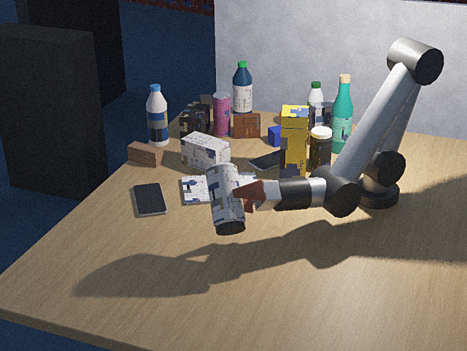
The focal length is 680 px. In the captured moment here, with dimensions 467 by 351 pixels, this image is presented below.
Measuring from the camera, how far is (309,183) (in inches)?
60.92

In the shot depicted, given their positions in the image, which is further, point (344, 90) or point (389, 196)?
point (344, 90)

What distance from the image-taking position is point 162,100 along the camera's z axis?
78.02 inches

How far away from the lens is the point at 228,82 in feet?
8.26

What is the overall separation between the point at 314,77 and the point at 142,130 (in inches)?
71.39

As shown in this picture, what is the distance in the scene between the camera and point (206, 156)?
6.112ft

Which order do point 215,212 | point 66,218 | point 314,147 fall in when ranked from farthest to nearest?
point 314,147 > point 66,218 > point 215,212

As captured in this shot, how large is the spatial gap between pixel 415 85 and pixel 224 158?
0.56 m

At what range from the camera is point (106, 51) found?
13.864 feet

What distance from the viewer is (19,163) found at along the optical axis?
333.0 centimetres

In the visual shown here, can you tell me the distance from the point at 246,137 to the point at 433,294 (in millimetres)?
841

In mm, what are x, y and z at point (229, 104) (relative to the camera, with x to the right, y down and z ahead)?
(-12, -212, 2043)

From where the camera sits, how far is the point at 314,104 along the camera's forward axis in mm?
2068

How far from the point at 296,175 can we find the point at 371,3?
715mm

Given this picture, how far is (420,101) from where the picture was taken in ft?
7.50

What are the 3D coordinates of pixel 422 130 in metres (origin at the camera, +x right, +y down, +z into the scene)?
(0.649, -0.154, 2.329)

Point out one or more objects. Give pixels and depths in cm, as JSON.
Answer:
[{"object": "jar", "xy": [225, 199], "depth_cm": 148.1}]

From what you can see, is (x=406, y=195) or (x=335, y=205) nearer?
(x=335, y=205)
